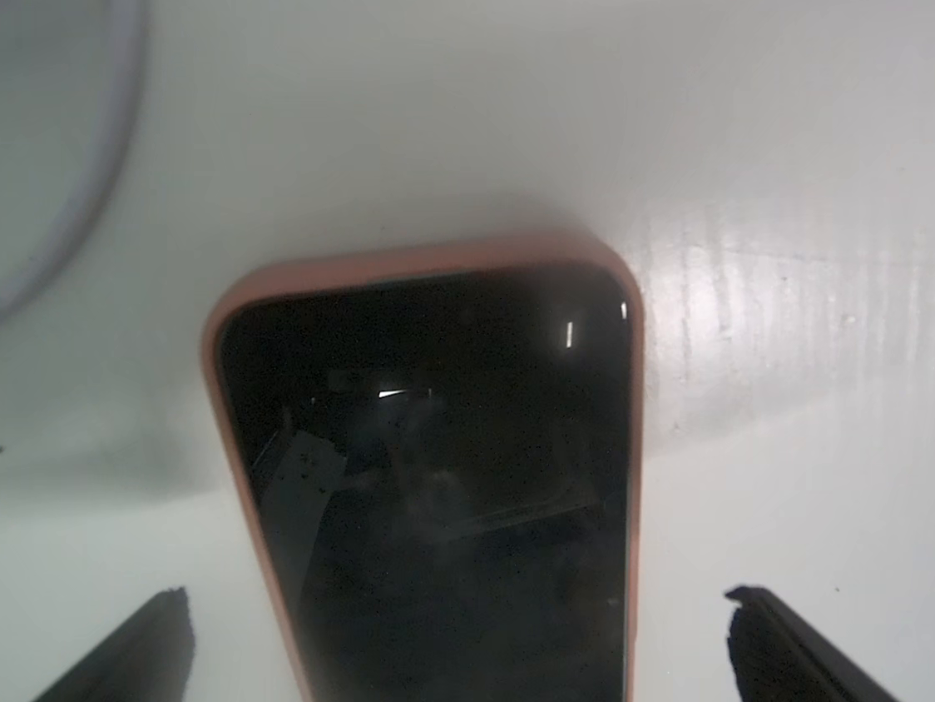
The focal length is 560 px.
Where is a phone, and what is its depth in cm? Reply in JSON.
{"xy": [429, 382], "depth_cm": 9.6}
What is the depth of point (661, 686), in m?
0.144
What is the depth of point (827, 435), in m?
0.118
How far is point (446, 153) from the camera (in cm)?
9.3
